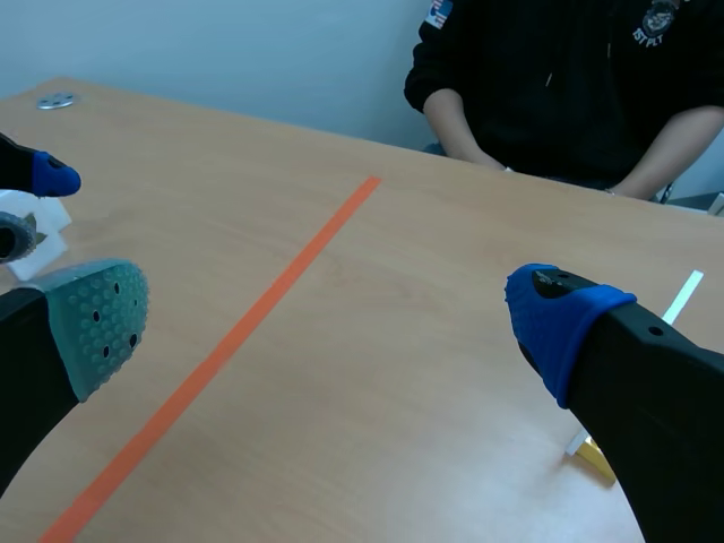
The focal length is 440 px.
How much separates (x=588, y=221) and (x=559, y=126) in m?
0.250

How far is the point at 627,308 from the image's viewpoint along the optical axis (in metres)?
0.083

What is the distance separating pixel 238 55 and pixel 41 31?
0.376 m

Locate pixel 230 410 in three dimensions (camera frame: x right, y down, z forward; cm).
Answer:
(-11.8, 12.0, 37.4)

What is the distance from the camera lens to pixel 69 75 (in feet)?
3.030

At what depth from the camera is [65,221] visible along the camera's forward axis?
0.551m

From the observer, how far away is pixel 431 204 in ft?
1.917

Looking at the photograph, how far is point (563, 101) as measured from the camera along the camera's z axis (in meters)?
0.713

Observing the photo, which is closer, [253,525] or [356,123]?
[253,525]

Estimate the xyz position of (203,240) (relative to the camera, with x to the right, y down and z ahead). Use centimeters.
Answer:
(-20.0, -3.5, 53.4)

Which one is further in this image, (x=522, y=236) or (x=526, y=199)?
(x=526, y=199)

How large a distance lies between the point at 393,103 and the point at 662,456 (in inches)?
43.15

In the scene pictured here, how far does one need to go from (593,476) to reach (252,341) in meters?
0.311

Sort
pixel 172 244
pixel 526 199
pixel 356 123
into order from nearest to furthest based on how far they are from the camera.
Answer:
pixel 172 244
pixel 526 199
pixel 356 123

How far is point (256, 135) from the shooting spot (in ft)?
2.373

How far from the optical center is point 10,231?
214 millimetres

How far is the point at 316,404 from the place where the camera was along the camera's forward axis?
378 mm

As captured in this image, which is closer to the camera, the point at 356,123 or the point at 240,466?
the point at 240,466

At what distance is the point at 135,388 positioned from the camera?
0.388m

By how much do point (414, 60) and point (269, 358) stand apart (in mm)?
656

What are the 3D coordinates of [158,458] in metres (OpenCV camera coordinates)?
(-0.165, 0.149, 0.343)

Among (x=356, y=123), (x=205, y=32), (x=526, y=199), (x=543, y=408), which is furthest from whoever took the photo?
(x=356, y=123)

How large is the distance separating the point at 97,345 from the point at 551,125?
0.779m
